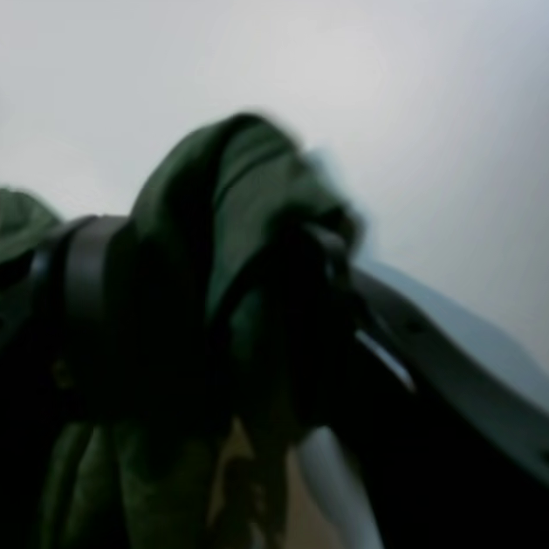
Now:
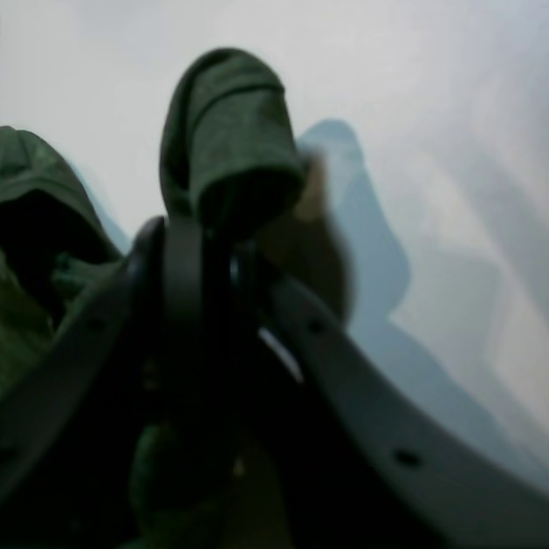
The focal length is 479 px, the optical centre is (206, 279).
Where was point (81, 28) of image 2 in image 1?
[67, 101]
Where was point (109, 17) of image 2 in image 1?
[91, 93]
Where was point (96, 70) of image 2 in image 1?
[82, 138]
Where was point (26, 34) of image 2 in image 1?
[19, 104]
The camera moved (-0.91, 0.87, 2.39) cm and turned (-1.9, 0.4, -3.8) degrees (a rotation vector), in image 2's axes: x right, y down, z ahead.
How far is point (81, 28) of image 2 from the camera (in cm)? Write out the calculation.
Same point in image 1: (67, 101)
Lens distortion: small
Without the rotation = (67, 101) rotated by (1.9, -0.4, 3.8) degrees = (74, 73)
Shift in y = 73 - 28 = 45 px
Pixels from centre = 73 - 279 = -206 px
Depth = (focal length × move down - pixels from centre × move ahead) / shift = (479 × 0.87 - (-206) × 2.39) / 45 = (416.73 - (-492.34)) / 45 = 909.07 / 45 = 20.2 cm
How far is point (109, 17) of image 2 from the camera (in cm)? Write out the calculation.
Same point in image 1: (91, 93)
Lens distortion: small
Without the rotation = (91, 93) rotated by (1.9, -0.4, 3.8) degrees = (99, 67)
Shift in y = 67 - 17 = 50 px
Pixels from centre = 67 - 279 = -212 px
Depth = (focal length × move down - pixels from centre × move ahead) / shift = (479 × 0.87 - (-212) × 2.39) / 50 = (416.73 - (-506.68)) / 50 = 923.41 / 50 = 18.5 cm
